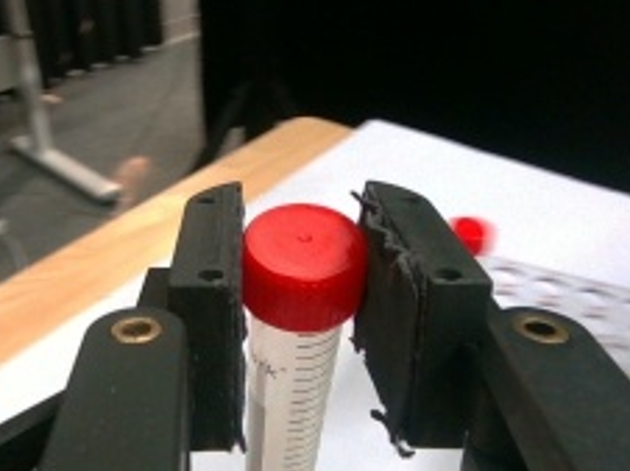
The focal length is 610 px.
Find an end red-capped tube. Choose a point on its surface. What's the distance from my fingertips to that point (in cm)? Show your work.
Where the fingertips would meet: pixel (300, 250), depth: about 11.2 cm
End red-capped tube: pixel (305, 257), depth: about 8.9 cm
Ahead = object depth - fingertip depth = 8.9 - 11.2 = -2.3 cm
Right of the fingertips: about -0.2 cm
Down from the fingertips: about 0.0 cm
Straight-line distance = sqrt(ahead^2 + right^2 + down^2) = sqrt((-2.3)^2 + (-0.2)^2 + 0.0^2) = 2.3 cm
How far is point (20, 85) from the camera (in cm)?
173.0
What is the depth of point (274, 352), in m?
0.093
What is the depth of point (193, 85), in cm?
244.4
